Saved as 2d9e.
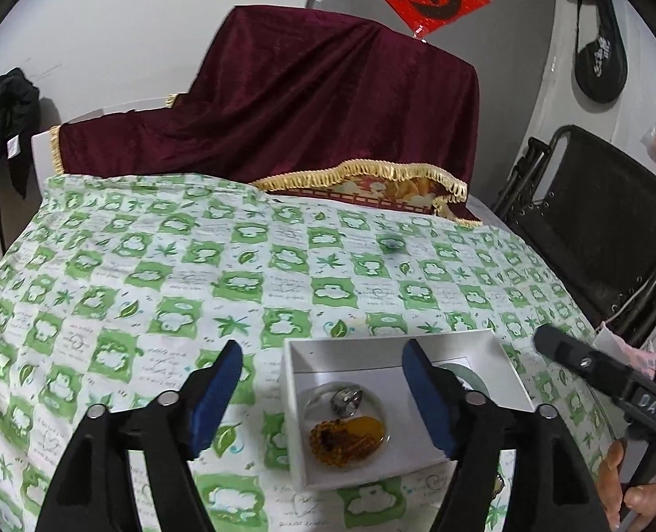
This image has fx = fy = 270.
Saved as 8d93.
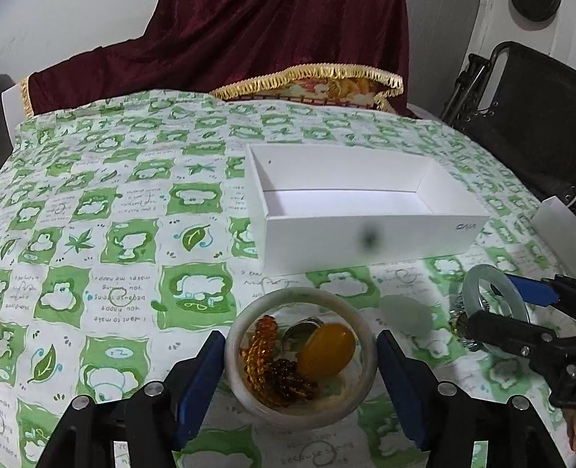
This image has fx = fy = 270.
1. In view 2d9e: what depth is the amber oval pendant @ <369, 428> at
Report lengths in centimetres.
I'd estimate 15.8 centimeters.
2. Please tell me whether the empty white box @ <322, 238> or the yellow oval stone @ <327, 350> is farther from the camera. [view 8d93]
The empty white box sits farther back.
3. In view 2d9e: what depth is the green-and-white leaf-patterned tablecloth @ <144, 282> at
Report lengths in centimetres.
22.0 centimeters.
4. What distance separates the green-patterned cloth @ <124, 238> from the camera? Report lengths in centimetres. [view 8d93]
16.9 centimeters, roughly.
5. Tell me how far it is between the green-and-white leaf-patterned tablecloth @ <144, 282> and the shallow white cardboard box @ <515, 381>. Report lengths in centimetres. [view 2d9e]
Somewhere around 34.7 centimeters.
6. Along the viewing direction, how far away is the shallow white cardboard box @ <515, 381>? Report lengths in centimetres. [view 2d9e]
17.3 centimeters, roughly.
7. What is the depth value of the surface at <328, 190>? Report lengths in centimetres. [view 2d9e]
Around 44.6 centimeters.
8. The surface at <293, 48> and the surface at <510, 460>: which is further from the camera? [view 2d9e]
The surface at <293, 48> sits farther back.
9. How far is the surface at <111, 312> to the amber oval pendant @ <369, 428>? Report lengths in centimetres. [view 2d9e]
Somewhere around 23.0 centimeters.
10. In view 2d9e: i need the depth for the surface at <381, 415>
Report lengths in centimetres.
Its depth is about 17.4 centimeters.
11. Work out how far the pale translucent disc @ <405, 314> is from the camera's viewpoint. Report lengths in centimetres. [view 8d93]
Roughly 15.6 centimeters from the viewpoint.
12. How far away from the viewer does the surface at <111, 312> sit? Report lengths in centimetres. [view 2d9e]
Somewhere near 18.2 centimeters.
